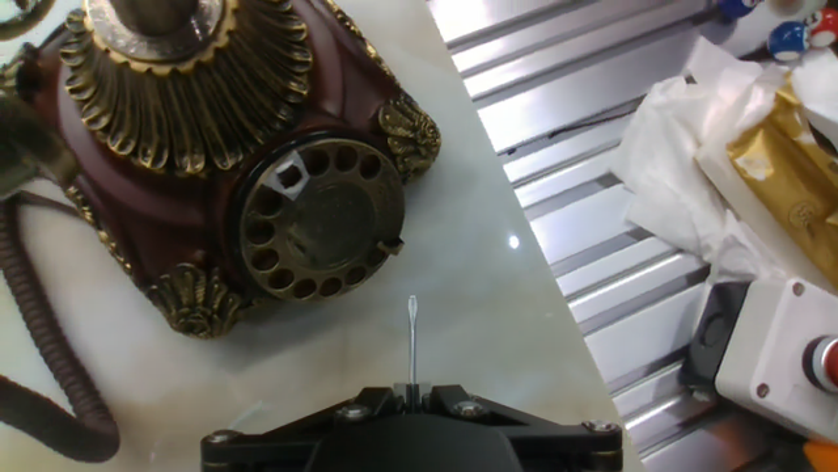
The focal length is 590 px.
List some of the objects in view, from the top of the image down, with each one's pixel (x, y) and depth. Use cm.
- white tissue paper: [680, 121]; 38.4 cm
- vintage rotary telephone: [231, 156]; 24.8 cm
- gold foil package: [781, 159]; 35.4 cm

